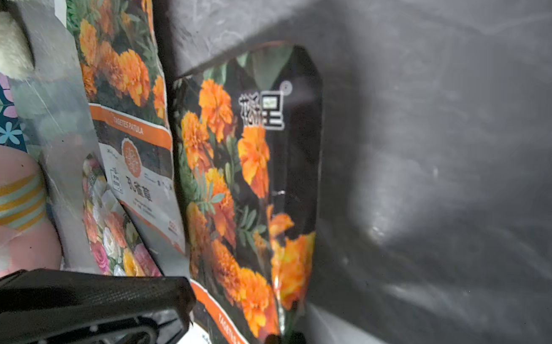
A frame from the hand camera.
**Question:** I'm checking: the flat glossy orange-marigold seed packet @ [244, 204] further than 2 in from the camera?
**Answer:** yes

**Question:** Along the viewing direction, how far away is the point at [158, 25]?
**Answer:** around 5.4 in

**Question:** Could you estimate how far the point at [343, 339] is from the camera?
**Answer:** around 4.2 in

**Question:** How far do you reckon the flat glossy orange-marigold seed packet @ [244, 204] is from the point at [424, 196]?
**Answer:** around 2.2 in

